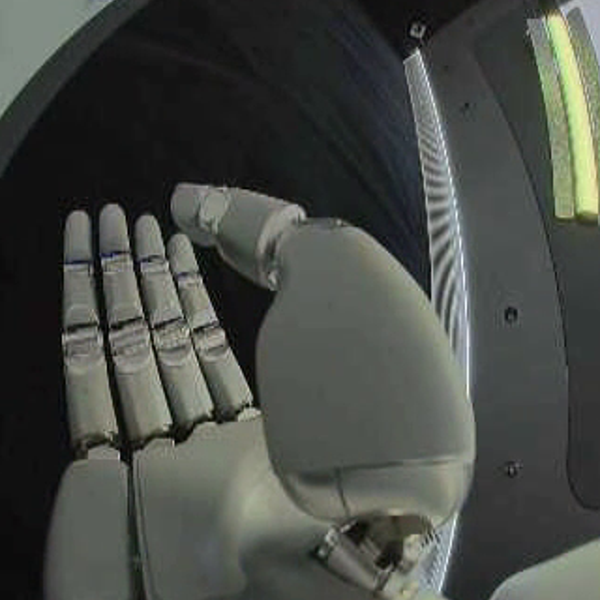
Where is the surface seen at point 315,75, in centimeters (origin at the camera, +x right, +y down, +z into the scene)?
(11.0, -90.3, 109.0)

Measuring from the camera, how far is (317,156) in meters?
1.03

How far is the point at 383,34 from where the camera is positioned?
78.67 inches

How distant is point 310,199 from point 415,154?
1491 mm

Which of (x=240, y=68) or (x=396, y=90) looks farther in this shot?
(x=396, y=90)

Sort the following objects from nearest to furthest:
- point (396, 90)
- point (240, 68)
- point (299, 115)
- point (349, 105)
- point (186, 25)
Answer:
point (186, 25), point (240, 68), point (299, 115), point (349, 105), point (396, 90)

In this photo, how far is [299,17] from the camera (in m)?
1.07

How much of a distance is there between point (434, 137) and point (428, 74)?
75.2 cm

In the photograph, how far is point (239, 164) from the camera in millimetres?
751

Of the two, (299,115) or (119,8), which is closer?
(119,8)

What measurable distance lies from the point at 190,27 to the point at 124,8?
0.67m

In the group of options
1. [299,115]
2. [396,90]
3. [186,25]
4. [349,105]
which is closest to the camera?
[186,25]

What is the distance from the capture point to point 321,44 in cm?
117.5

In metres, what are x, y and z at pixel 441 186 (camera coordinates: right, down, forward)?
(1.212, -0.726, 1.889)

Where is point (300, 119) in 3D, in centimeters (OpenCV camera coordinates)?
(2.0, -61.9, 98.0)

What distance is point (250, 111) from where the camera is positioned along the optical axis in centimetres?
79.9

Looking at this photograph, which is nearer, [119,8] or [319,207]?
[119,8]

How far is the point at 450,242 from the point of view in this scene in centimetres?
178.0

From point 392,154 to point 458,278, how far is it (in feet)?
2.84

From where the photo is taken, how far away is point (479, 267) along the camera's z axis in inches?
63.90

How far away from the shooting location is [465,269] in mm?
1702

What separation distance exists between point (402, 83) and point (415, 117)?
0.31 meters

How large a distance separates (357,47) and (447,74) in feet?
3.94
